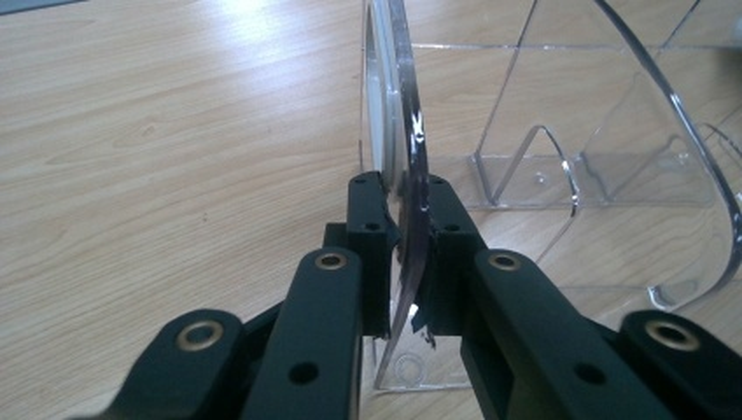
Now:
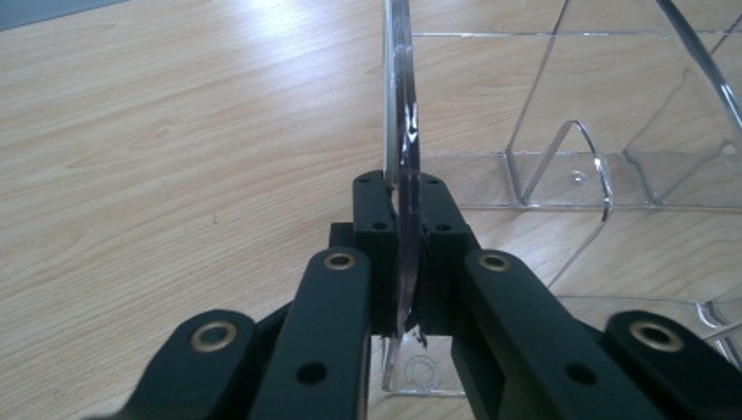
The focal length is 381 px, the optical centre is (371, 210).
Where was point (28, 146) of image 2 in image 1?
[2, 140]
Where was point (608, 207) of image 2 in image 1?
[576, 204]
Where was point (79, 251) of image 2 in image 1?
[63, 247]
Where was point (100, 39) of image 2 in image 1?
[78, 34]
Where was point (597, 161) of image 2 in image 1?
[564, 163]
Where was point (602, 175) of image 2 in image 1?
[569, 176]
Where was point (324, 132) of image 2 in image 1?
[312, 133]
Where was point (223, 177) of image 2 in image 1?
[212, 175]
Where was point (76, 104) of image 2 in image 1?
[54, 99]
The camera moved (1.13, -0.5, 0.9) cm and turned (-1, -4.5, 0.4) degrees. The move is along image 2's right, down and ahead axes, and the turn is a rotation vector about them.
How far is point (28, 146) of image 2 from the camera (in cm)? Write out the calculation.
Match in image 1: (2, 140)
Lens distortion: small
Without the rotation = (2, 140) rotated by (1, 4.5, -0.4) degrees = (55, 140)
Parallax in x = 55 - 28 = 27 px
Pixels from centre = 55 - 371 = -316 px
Depth = (focal length · move right - pixels from centre · move ahead) / parallax = (381 · 1.13 - (-316) · 0.9) / 27 = (430.53 - (-284.4)) / 27 = 714.93 / 27 = 26.5 cm
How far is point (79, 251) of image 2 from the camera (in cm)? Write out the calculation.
Match in image 1: (63, 247)
Lens distortion: small
Without the rotation = (63, 247) rotated by (1, 4.5, -0.4) degrees = (110, 240)
Parallax in x = 110 - 79 = 31 px
Pixels from centre = 110 - 371 = -261 px
Depth = (focal length · move right - pixels from centre · move ahead) / parallax = (381 · 1.13 - (-261) · 0.9) / 31 = (430.53 - (-234.9)) / 31 = 665.43 / 31 = 21.5 cm
